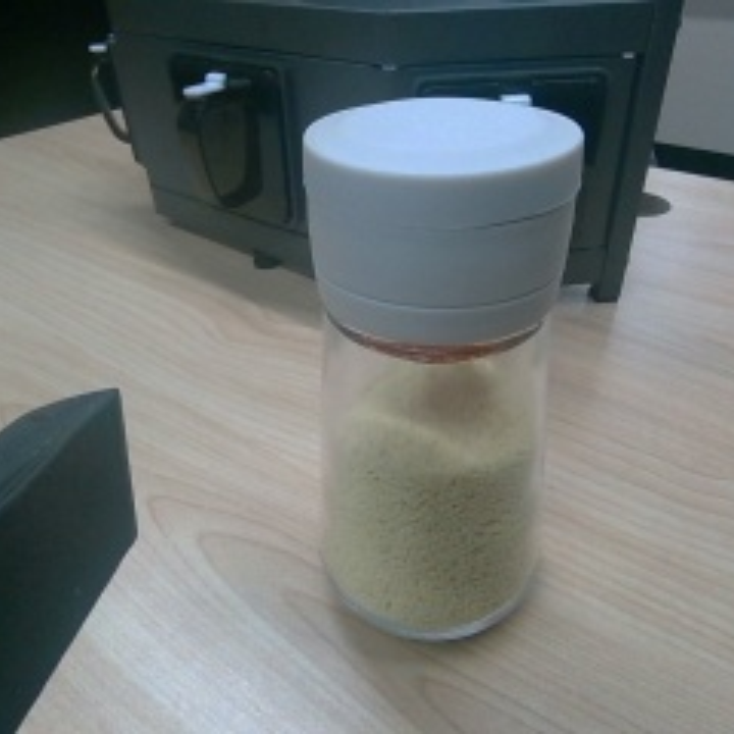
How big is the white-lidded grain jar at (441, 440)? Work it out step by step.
Physical span ≈ 16.0 cm
Endpoints: (441, 99), (441, 637)
Span in pixels = 637 − 99 = 538 px
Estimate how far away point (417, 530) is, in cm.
19.0
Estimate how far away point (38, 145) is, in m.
0.736
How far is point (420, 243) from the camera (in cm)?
14.2
